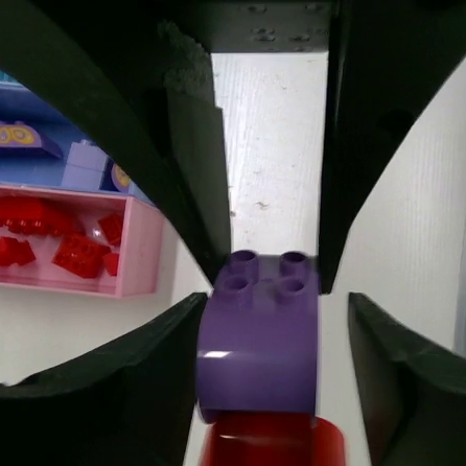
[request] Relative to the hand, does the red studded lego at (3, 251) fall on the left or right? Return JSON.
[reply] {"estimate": "left"}
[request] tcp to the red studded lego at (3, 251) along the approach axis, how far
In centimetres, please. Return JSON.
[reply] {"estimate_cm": 12.8}
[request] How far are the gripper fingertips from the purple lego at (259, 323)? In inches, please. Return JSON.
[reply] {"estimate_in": 1.6}
